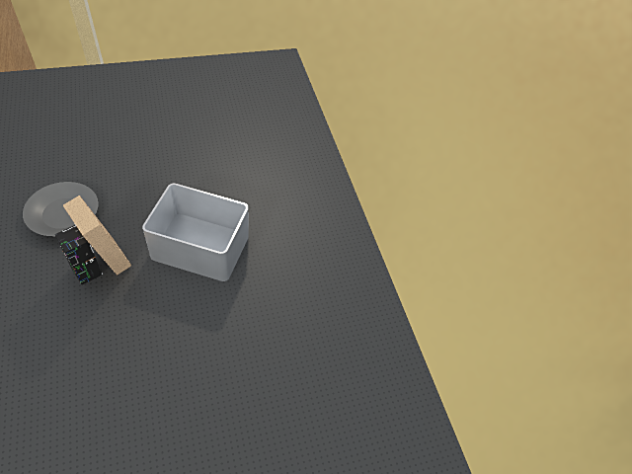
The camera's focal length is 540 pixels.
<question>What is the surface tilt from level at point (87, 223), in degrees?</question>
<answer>11</answer>
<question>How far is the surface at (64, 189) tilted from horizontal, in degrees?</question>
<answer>30</answer>
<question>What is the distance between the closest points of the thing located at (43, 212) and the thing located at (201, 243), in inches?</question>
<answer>5.5</answer>
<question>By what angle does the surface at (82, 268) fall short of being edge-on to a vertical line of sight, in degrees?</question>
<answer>0</answer>
